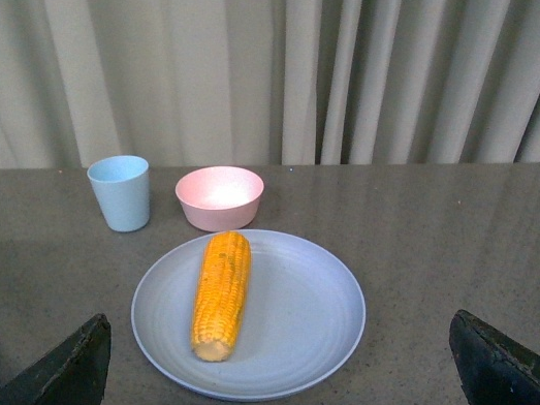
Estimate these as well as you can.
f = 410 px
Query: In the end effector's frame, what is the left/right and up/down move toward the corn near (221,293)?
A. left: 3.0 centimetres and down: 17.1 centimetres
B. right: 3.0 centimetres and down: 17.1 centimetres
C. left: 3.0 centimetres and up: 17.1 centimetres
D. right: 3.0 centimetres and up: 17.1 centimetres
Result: A
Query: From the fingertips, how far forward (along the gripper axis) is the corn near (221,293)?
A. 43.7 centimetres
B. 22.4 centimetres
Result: B
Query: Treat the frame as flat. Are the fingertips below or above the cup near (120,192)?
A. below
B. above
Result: A
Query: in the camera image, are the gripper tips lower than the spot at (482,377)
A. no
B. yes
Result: A
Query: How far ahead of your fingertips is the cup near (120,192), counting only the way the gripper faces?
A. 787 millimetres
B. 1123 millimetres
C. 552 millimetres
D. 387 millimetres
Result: D
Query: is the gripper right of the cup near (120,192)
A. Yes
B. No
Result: A
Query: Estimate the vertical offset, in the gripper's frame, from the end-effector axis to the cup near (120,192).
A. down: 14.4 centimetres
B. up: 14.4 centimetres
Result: A
